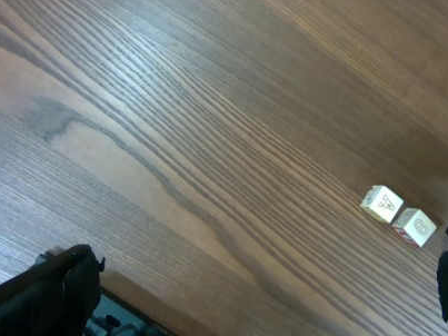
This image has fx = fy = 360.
Q1. Does the end effector need a leftward or rightward shift to align with the cream cube at (412,225)?
A1. Right

Q2. how much further does the gripper need to advance to be level with the cream cube at (412,225)
Use mm.
A2. Approximately 242 millimetres

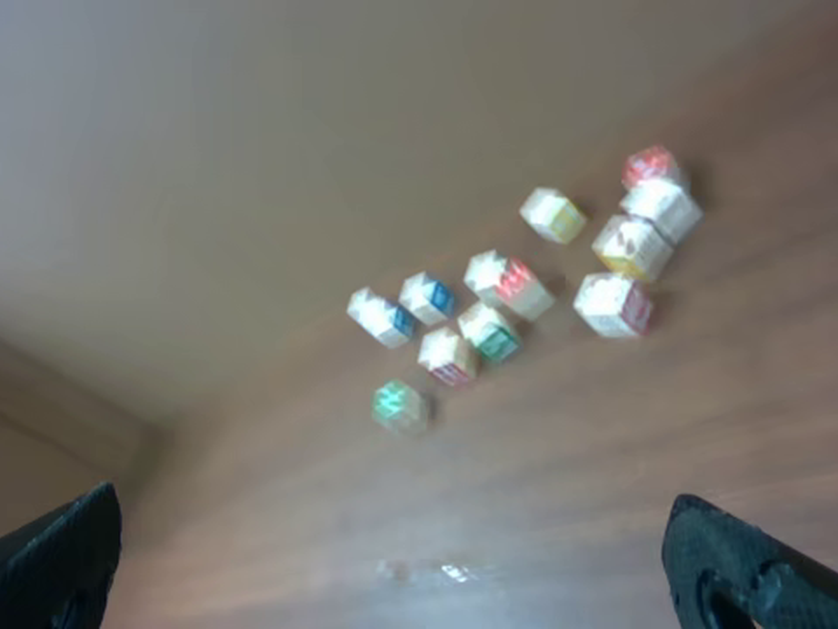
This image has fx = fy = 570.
Q3. Does the end effector need a leftward or rightward shift to align with the cream cube at (613,304)?
A3. Right

Q4. how much further does the gripper need to advance to be level with the cream cube at (613,304)
Use mm.
A4. Approximately 273 millimetres

